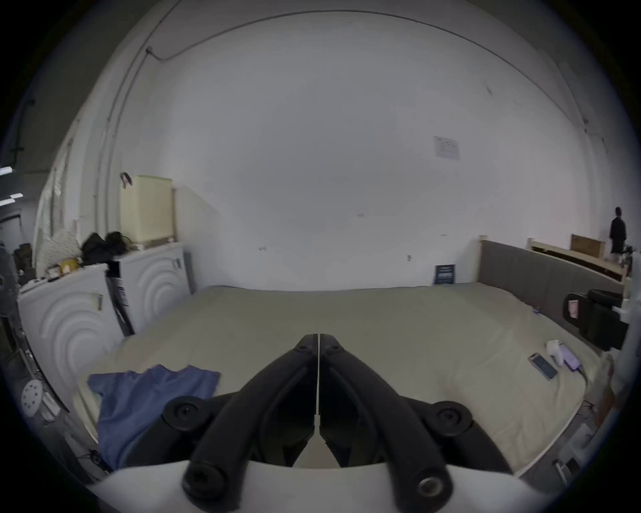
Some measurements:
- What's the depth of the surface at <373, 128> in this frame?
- ~103 cm
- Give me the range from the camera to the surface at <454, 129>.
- ~97 cm
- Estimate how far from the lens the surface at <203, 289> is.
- ~114 cm
